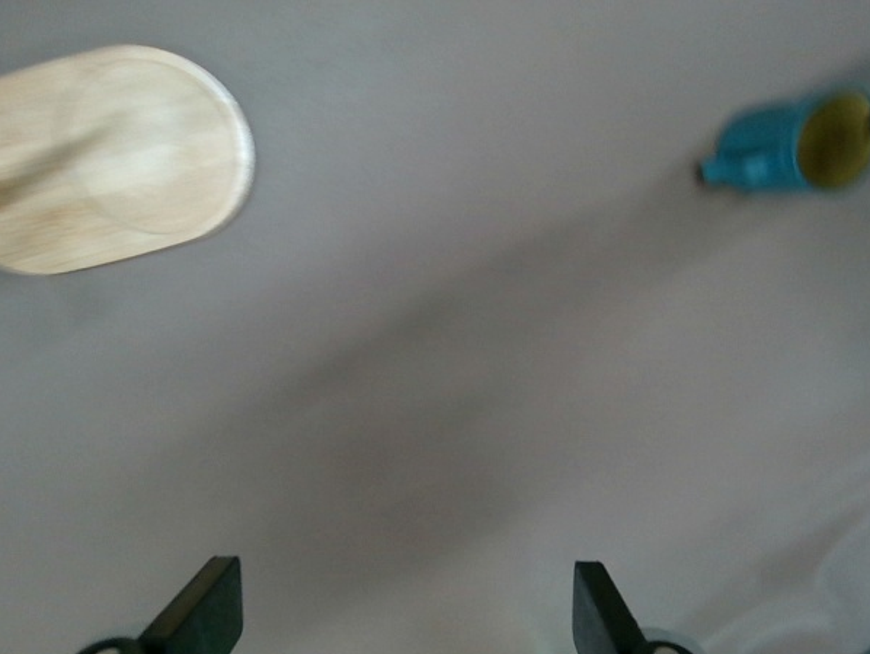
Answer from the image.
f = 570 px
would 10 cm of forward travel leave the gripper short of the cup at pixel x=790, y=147 Yes.
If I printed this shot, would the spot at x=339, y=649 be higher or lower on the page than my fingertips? Lower.
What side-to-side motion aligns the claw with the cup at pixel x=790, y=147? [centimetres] Right 27.4 cm.
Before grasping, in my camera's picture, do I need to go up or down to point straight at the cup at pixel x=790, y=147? Up.
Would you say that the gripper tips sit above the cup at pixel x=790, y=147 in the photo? No.
